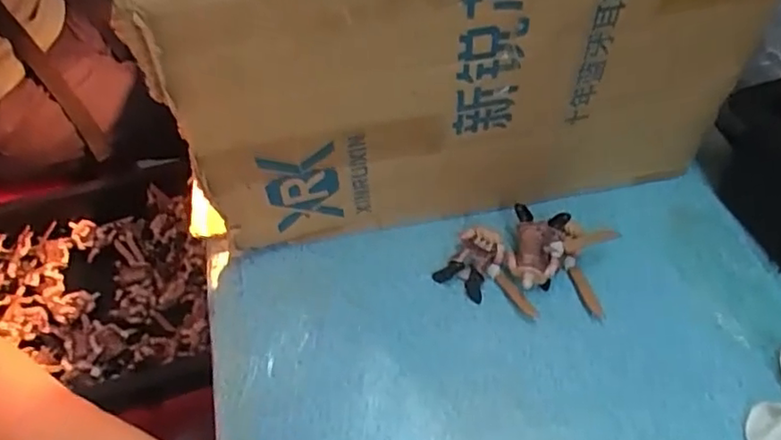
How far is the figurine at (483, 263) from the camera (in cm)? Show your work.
Endpoints: (443, 266), (536, 316)
True size ~ 7.7 cm
Size in pixels = sqrt((536 - 443)**2 + (316 - 266)**2) = 106 px
Focal length ~ 610 px
Distance = focal length * true size / size in pixels = 610 * 7.7 / 106 = 44.3 cm
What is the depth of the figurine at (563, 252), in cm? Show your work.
Endpoints: (515, 214), (619, 234)
True size ~ 7.6 cm
Size in pixels = sqrt((619 - 515)**2 + (234 - 214)**2) = 106 px
Distance = focal length * true size / size in pixels = 610 * 7.6 / 106 = 43.7 cm
